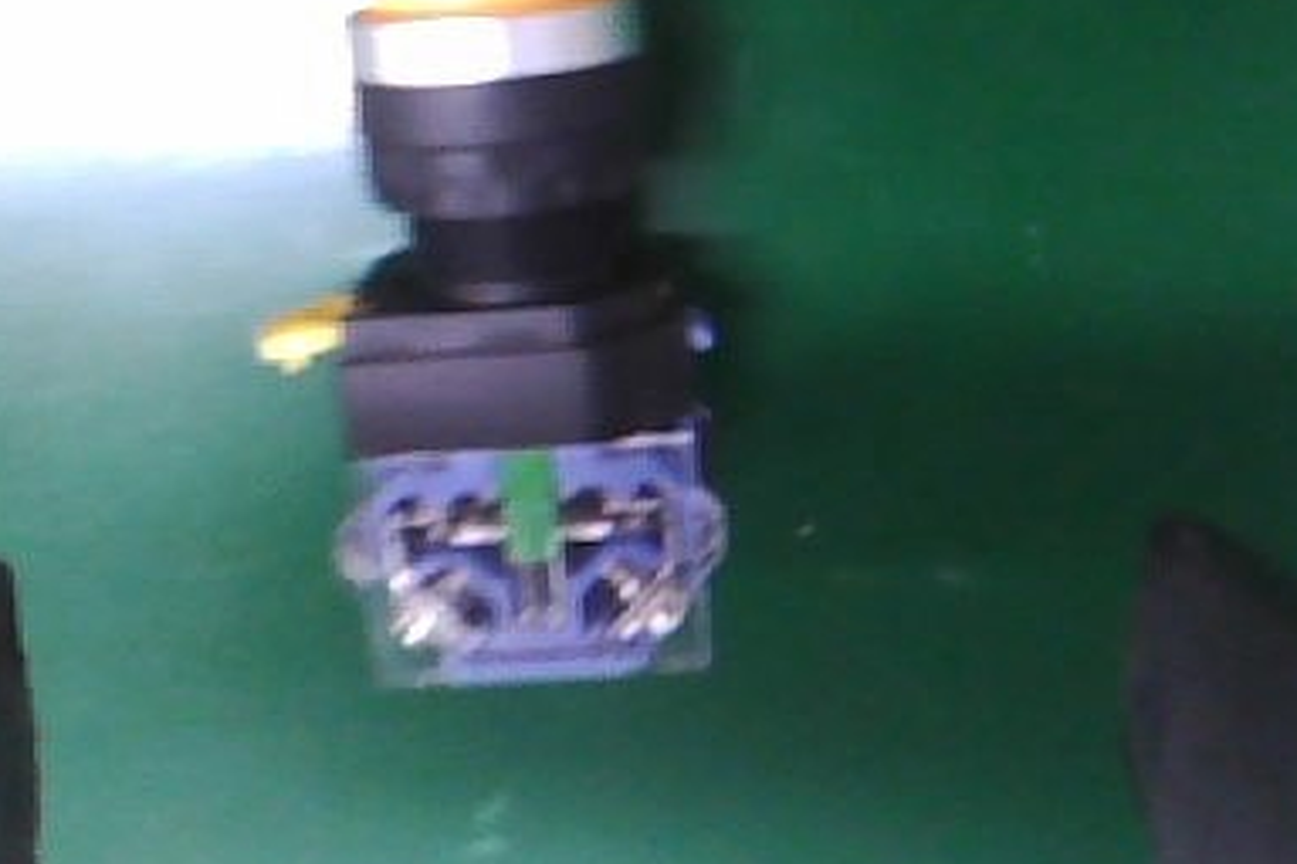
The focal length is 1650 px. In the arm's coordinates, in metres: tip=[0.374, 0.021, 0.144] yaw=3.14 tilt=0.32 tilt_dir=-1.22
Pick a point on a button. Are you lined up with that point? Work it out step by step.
Button: pixel (509, 323)
Where the gripper would land: (653, 485)
Offset right in the picture ≈ -0.014 m
Offset up in the picture ≈ 0.019 m
Picture right, in the arm's axes = (cos(yaw), sin(yaw)) = (cos(3.14), sin(3.14)) = (-1.000, 0.002)
Picture up, in the arm's axes = (-sin(yaw), cos(yaw)) = (-0.002, -1.000)
Move = offset right × picture right + offset up × picture up = -0.014 × (-1.000, 0.002) + 0.019 × (-0.002, -1.000) = (0.014, -0.019) m
Goal = tip + move = (0.374, 0.021) + (0.014, -0.019) = (0.388, 0.002) m
Distance to move = √(0.014² + (-0.019)²) = 0.024 m
Lined up (within 0.02 m)? 0.024 ≥ 0.02, so no
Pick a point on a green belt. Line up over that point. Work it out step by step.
Green belt: pixel (1115, 120)
Where the gripper would land: (653, 485)
Offset right in the picture ≈ 0.051 m
Offset up in the picture ≈ 0.037 m
Picture right, in the arm's axes = (cos(yaw), sin(yaw)) = (cos(3.14), sin(3.14)) = (-1.000, 0.002)
Picture up, in the arm's axes = (-sin(yaw), cos(yaw)) = (-0.002, -1.000)
Move = offset right × picture right + offset up × picture up = 0.051 × (-1.000, 0.002) + 0.037 × (-0.002, -1.000) = (-0.051, -0.037) m
Goal = tip + move = (0.374, 0.021) + (-0.051, -0.037) = (0.323, -0.016) m
Distance to move = √((-0.051)² + (-0.037)²) = 0.063 m
Lined up before the move (within 0.02 m)? 0.063 ≥ 0.02, so no
